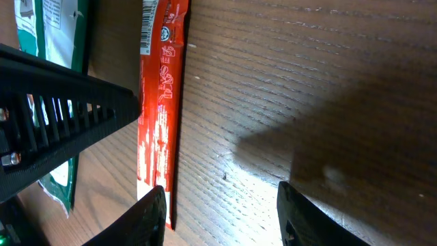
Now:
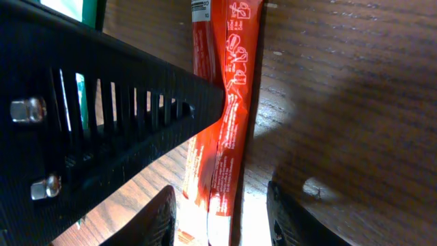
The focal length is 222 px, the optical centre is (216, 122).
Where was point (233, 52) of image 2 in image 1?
[163, 77]
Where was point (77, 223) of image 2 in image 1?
[66, 213]
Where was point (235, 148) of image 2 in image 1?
[169, 142]
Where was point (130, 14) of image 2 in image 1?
[107, 43]
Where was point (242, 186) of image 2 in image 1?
[180, 173]
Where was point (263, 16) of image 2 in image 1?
[188, 52]
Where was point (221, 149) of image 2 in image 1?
[162, 144]
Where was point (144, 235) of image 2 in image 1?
on the gripper
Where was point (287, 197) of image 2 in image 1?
on the gripper
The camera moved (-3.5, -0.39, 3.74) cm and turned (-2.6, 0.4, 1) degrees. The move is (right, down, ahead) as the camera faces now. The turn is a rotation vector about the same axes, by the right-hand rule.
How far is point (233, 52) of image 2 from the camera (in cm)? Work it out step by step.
Match in image 1: (163, 77)
Lens distortion: small
With the camera's turn undone = (163, 77) rotated by (2.6, -0.4, -1) degrees = (160, 67)
Parallax in x = 160 − 233 = -73 px
Pixels from centre = 160 − 216 = -56 px
Depth = (focal length × move right − pixels from centre × move ahead) / parallax = (222 × (-3.5) − (-56) × 3.74) / (-73) = (-777 − (-209.44)) / (-73) = -567.56 / (-73) = 7.8 cm
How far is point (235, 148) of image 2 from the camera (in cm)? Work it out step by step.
Match in image 1: (169, 142)
Lens distortion: small
With the camera's turn undone = (169, 142) rotated by (2.6, -0.4, -1) degrees = (168, 133)
Parallax in x = 168 − 235 = -67 px
Pixels from centre = 168 − 216 = -48 px
Depth = (focal length × move right − pixels from centre × move ahead) / parallax = (222 × (-3.5) − (-48) × 3.74) / (-67) = (-777 − (-179.52)) / (-67) = -597.48 / (-67) = 8.9 cm
